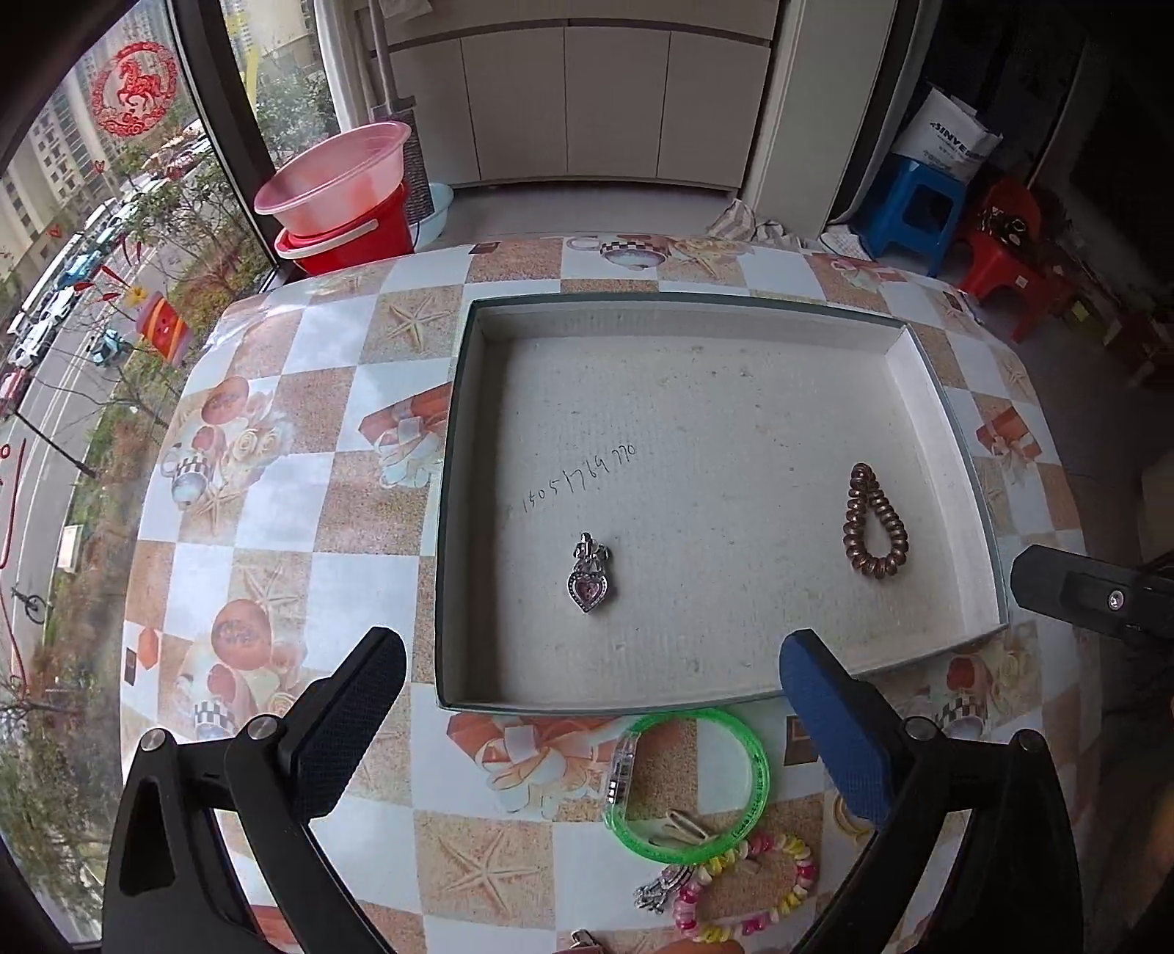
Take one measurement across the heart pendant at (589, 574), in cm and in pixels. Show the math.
Physical span ≈ 3.1 cm
Opposite edges: (581, 610), (598, 543)
Apparent span = √((598 − 581)² + (610 − 543)²) = 69 px
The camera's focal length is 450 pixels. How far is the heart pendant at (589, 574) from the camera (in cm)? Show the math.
Depth = focal length × physical span ÷ apparent span = 450 × 3.1 ÷ 69 = 20.2 cm
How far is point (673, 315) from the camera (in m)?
0.25
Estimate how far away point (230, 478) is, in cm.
22.8
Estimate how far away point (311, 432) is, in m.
0.24
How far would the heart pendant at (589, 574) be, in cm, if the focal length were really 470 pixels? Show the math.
Depth = focal length × physical span ÷ apparent span = 470 × 3.1 ÷ 69 = 21.1 cm
